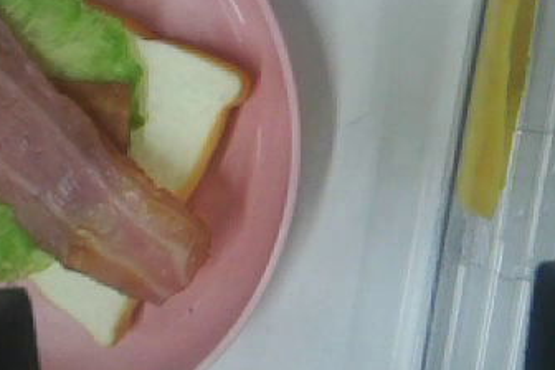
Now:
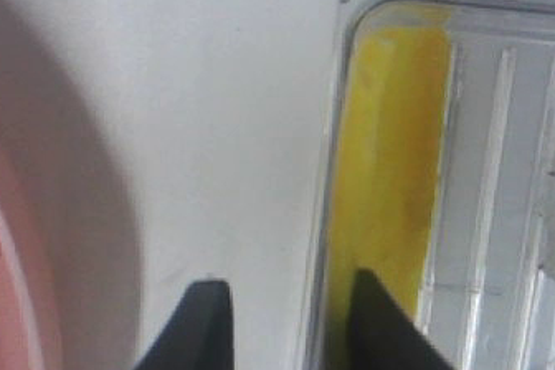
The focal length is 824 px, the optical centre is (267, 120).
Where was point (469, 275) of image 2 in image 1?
[546, 123]
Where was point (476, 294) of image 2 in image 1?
[549, 136]
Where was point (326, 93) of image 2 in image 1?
[460, 5]
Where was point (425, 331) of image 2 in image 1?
[516, 160]
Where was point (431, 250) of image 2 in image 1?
[522, 106]
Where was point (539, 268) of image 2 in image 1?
out of view
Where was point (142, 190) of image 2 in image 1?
[341, 63]
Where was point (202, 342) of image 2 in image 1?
on the gripper
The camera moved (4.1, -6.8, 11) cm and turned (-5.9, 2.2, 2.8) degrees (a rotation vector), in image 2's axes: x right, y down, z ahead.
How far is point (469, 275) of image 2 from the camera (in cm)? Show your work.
In image 1: (546, 123)
Lens distortion: small
Corrected for the turn = (546, 123) rotated by (5.9, -2.2, -2.8) degrees = (510, 26)
Shift in y = 26 - 275 = -249 px
Pixels from centre = 26 - 120 = -94 px
Depth = (focal length * move down - pixels from centre * move ahead) / shift = (824 * (-6.8) - (-94) * 11) / (-249) = (-5603.2 - (-1034)) / (-249) = -4569.2 / (-249) = 18.4 cm
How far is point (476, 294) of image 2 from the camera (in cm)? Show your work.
In image 1: (549, 136)
Lens distortion: small
Corrected for the turn = (549, 136) rotated by (5.9, -2.2, -2.8) degrees = (514, 38)
Shift in y = 38 - 294 = -256 px
Pixels from centre = 38 - 120 = -82 px
Depth = (focal length * move down - pixels from centre * move ahead) / shift = (824 * (-6.8) - (-82) * 11) / (-256) = (-5603.2 - (-902)) / (-256) = -4701.2 / (-256) = 18.4 cm
